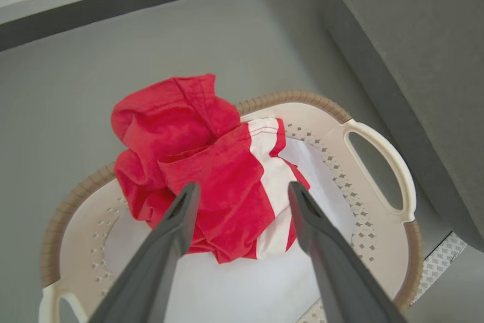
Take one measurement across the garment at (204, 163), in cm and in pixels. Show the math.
Physical size ≈ 17.9 cm
Edge pixels: (170, 78), (243, 257)
Apparent size = √((243 − 170)² + (257 − 78)²) = 193 px
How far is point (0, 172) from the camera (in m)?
0.28
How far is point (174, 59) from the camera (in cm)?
36.0
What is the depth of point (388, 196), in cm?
38.5
